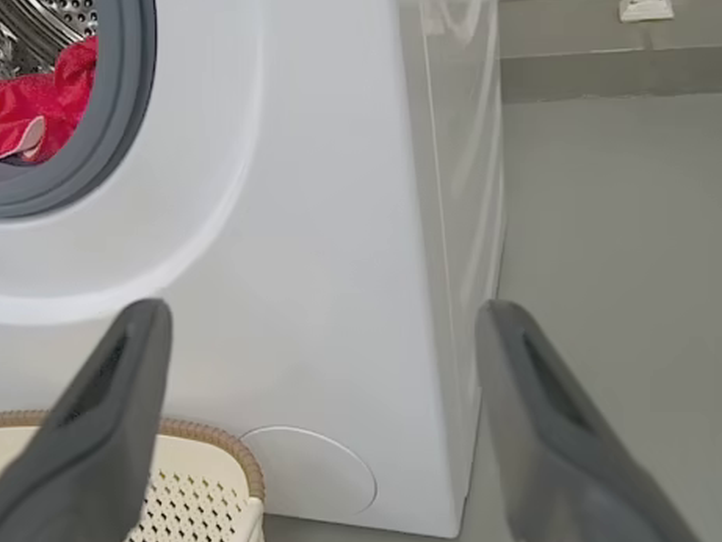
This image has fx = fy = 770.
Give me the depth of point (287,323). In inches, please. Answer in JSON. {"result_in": 18.7}
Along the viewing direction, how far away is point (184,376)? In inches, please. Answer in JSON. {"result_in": 20.8}
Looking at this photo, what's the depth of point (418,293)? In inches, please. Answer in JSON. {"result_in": 17.3}
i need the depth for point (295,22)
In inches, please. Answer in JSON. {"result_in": 14.0}
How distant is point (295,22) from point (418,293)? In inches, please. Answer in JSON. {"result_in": 6.6}
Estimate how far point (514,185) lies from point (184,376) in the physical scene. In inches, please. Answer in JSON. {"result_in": 24.4}
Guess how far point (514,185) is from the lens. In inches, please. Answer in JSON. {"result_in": 40.2}
